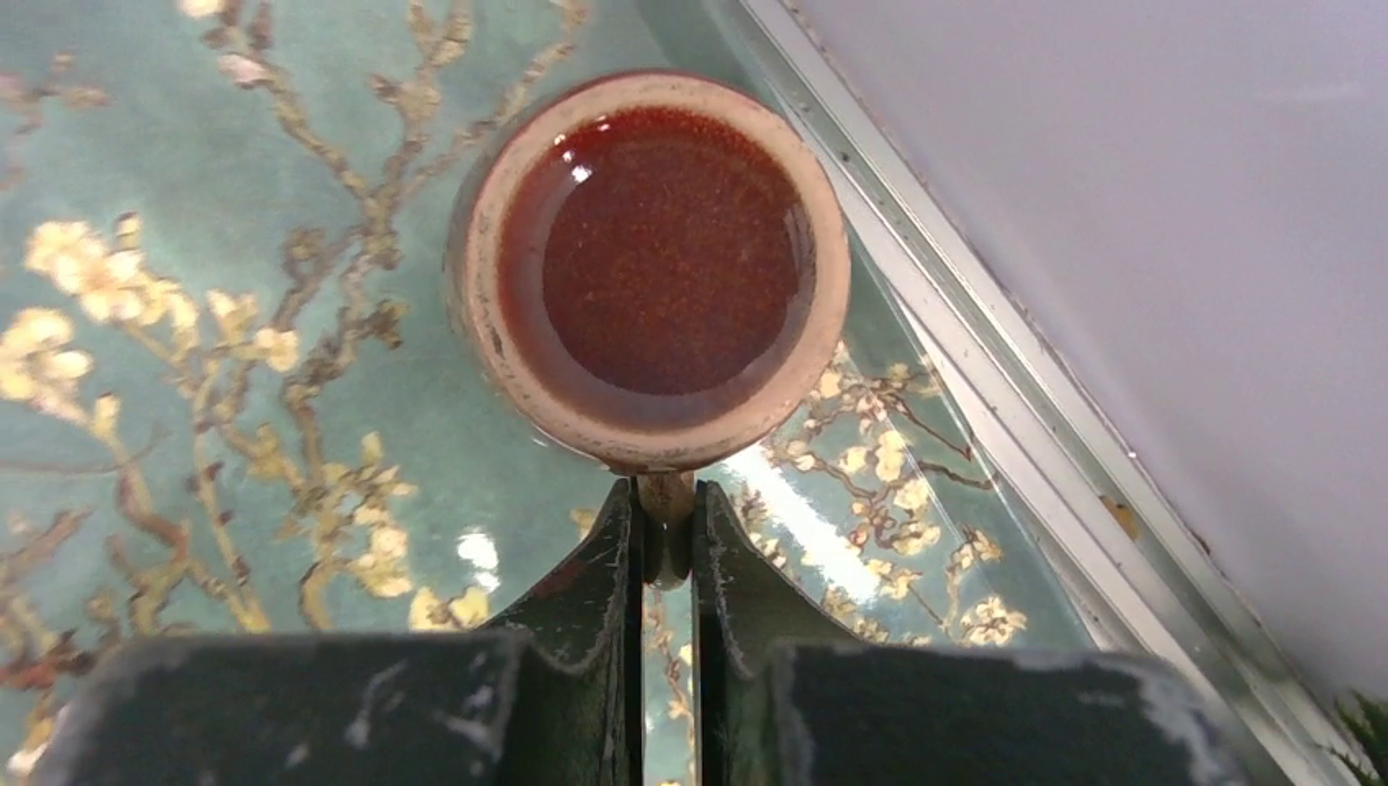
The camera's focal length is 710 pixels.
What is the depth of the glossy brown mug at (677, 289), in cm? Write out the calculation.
Actual size ~ 5.5 cm
Edge pixels: (500, 134), (801, 397)
Size in pixels = sqrt((801 - 500)**2 + (397 - 134)**2) = 400 px
Depth = focal length * actual size / size in pixels = 710 * 5.5 / 400 = 9.8 cm
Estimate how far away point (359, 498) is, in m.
0.16
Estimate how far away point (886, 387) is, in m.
0.18
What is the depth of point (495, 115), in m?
0.16
